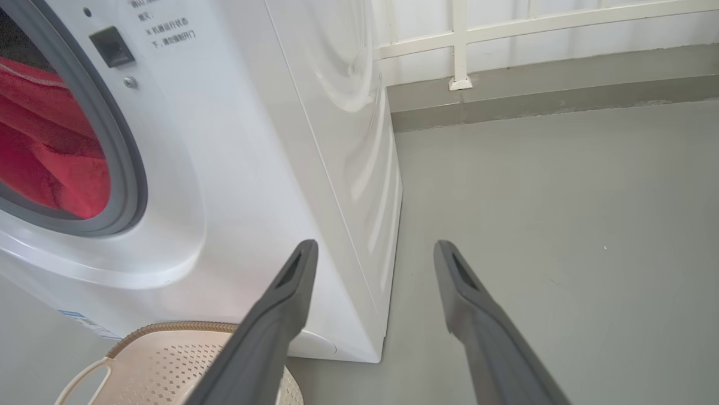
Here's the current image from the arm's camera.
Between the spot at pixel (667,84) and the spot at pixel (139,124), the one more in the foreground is the spot at pixel (139,124).
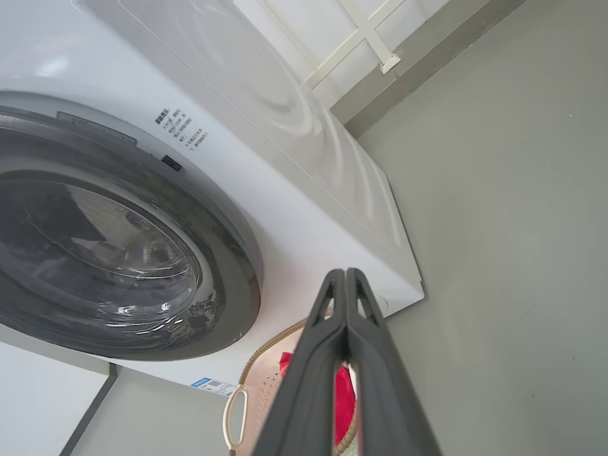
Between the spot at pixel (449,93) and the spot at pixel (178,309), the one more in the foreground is the spot at pixel (178,309).
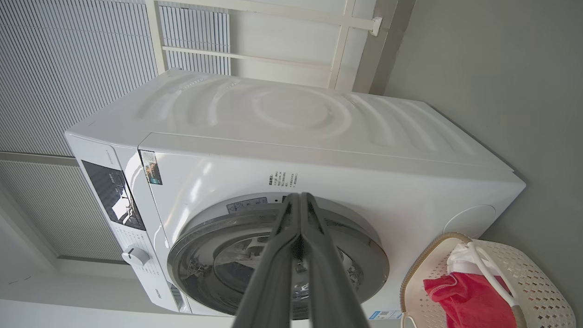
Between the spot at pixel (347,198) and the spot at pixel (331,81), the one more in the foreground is the spot at pixel (347,198).
